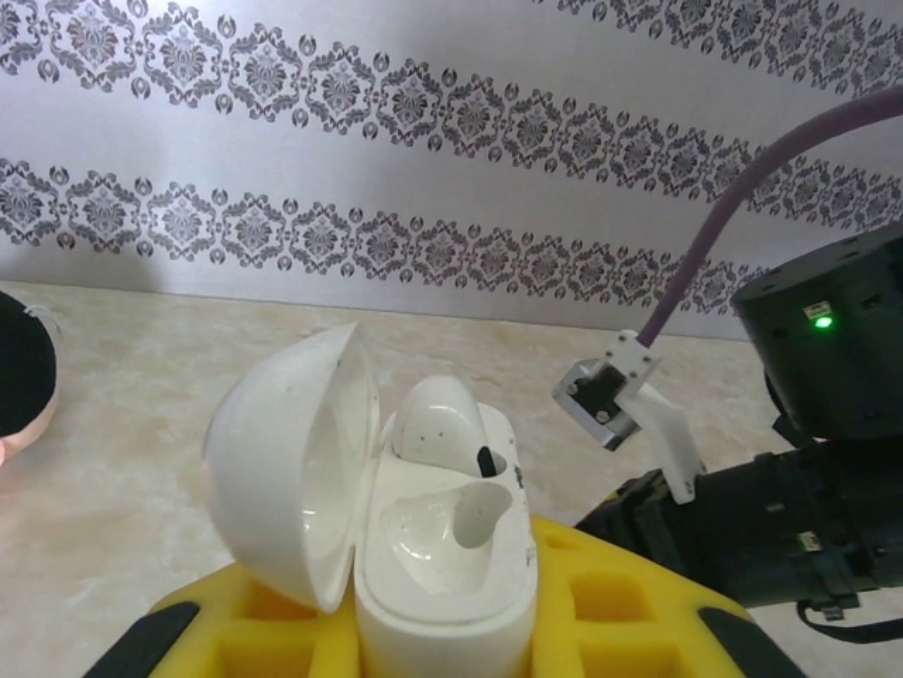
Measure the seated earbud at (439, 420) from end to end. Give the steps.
Real span ≈ 1.3 cm
Edges: (398, 410), (485, 432)
Span in the image = √((485 − 398)² + (432 − 410)²) = 90 px
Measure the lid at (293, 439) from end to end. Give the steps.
Real span ≈ 3.2 cm
Edges: (259, 579), (320, 334)
Span in the image = √((320 − 259)² + (579 − 334)²) = 252 px
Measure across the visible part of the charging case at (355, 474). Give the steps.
Real span ≈ 4.3 cm
Edges: (244, 377), (531, 628)
Span in the image = √((531 − 244)² + (628 − 377)²) = 381 px
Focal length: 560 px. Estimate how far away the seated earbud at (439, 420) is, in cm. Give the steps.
Depth = focal length × real span ÷ span in the image = 560 × 1.3 ÷ 90 = 8.1 cm
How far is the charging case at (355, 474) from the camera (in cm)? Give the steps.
Depth = focal length × real span ÷ span in the image = 560 × 4.3 ÷ 381 = 6.3 cm
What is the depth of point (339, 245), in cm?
53.2
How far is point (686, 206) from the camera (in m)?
0.609
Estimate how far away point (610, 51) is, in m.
0.498
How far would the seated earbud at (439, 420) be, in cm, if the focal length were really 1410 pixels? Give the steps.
Depth = focal length × real span ÷ span in the image = 1410 × 1.3 ÷ 90 = 20.4 cm
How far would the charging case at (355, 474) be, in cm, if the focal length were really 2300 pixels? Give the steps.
Depth = focal length × real span ÷ span in the image = 2300 × 4.3 ÷ 381 = 26.0 cm
